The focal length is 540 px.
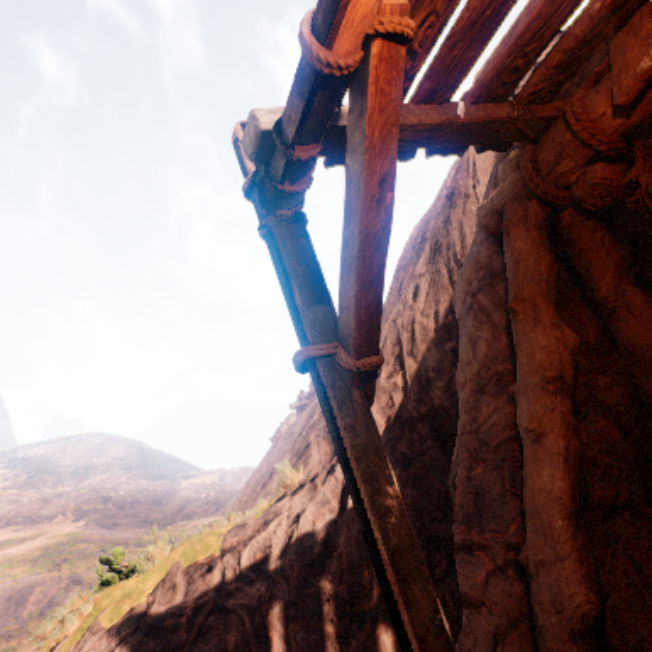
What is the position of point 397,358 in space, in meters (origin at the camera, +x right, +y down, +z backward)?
(0.95, 0.44, -7.15)

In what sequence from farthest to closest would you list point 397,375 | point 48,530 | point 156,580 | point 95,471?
point 95,471 > point 48,530 > point 397,375 > point 156,580

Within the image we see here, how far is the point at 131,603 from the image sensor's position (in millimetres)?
5436

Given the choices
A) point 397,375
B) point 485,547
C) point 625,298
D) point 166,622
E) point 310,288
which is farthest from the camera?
point 397,375

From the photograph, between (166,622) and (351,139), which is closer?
(351,139)

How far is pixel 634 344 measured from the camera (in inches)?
162

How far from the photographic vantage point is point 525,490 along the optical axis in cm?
355

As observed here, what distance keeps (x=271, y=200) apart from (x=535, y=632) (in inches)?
123

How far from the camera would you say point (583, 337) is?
4422 mm

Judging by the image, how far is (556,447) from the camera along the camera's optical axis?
347 cm

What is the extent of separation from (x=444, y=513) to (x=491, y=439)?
1432 mm

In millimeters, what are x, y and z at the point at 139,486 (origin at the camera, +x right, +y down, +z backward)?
(-22285, 19456, -64480)

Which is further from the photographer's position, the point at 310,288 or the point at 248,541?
the point at 248,541

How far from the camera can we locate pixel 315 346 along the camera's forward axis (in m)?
3.25

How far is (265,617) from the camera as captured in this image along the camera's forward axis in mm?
4809

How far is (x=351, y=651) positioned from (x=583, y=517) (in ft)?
7.70

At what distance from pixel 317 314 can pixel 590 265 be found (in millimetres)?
2424

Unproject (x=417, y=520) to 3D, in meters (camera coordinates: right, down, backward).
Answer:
(0.91, 1.95, -5.27)

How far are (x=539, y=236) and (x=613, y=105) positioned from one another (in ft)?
3.34

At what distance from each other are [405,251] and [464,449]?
27.3 ft

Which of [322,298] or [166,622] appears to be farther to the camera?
[166,622]

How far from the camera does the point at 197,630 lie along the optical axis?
4831mm

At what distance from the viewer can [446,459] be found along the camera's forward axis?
18.5ft
